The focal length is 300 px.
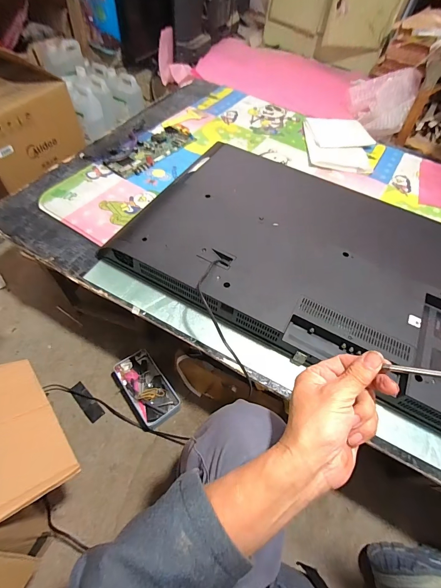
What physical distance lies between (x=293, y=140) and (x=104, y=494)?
3.617 ft

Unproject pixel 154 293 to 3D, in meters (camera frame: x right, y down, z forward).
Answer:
(-0.139, -0.001, 0.626)

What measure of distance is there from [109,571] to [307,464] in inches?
7.66

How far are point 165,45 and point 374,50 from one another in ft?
3.24

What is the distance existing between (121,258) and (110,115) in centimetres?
103.4

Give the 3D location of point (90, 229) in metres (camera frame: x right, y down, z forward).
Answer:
(-0.305, -0.151, 0.701)

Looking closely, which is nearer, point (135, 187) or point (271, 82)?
point (135, 187)

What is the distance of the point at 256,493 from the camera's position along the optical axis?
26.2 centimetres

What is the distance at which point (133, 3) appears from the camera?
112.9 cm

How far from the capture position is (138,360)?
81.5 cm

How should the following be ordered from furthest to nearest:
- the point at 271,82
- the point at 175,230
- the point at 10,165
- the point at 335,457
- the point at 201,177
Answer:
the point at 271,82
the point at 10,165
the point at 201,177
the point at 175,230
the point at 335,457

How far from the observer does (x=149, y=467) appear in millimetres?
691

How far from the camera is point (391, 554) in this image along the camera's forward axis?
580 mm

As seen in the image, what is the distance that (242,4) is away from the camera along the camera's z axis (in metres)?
1.73

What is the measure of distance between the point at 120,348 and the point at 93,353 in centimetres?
7.6

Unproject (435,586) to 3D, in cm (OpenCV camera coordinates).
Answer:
(39.3, 53.5, 54.8)

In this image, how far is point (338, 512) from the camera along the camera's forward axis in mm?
669

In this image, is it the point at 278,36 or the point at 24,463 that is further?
the point at 278,36

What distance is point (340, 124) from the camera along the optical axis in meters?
1.01

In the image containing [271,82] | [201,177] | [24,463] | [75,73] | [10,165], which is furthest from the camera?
[271,82]

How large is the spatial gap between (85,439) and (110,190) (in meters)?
0.62

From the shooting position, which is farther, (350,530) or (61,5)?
(61,5)

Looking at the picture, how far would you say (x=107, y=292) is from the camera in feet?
2.04
